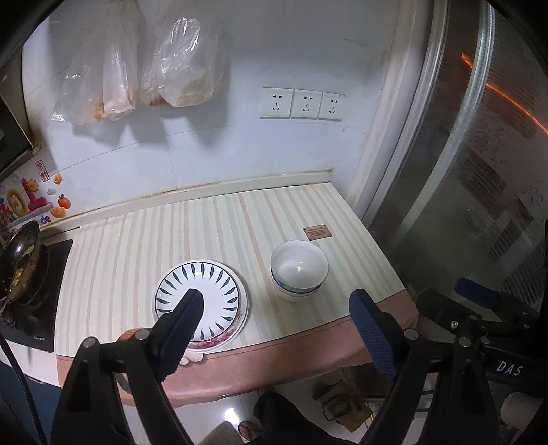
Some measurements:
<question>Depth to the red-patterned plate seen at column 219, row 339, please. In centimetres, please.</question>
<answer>35.7 cm</answer>
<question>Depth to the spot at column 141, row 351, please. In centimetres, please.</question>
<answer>6.1 cm</answer>
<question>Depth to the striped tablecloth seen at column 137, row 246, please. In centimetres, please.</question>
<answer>49.6 cm</answer>
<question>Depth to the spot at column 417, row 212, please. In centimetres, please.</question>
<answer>53.3 cm</answer>
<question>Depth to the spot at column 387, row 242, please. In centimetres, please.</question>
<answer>67.2 cm</answer>
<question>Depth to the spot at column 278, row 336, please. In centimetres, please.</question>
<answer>39.7 cm</answer>
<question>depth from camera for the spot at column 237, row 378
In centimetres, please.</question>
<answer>32.9 cm</answer>
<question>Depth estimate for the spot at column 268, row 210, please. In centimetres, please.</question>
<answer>62.8 cm</answer>
